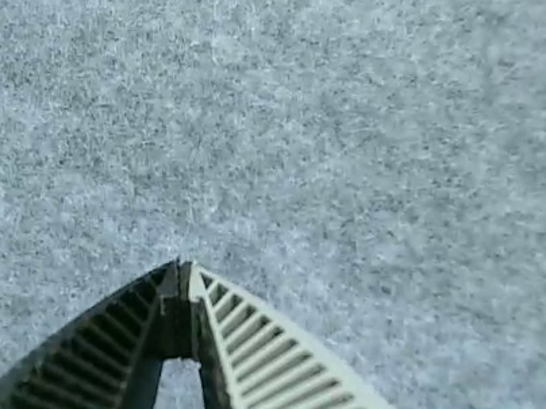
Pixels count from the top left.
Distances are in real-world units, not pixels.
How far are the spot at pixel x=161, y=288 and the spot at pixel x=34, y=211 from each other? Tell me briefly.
Just about 2.0 in.
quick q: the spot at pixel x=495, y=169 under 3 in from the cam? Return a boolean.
false
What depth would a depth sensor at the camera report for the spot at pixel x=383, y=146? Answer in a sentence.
The camera is 5.6 in from the spot at pixel x=383, y=146.
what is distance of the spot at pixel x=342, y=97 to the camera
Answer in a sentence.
It's about 5.7 in away.
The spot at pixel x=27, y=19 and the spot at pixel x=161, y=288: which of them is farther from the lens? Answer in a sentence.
The farther one is the spot at pixel x=27, y=19.
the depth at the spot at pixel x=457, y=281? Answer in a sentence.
It's 5.4 in away.
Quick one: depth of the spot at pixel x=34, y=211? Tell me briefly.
5.7 in or so.
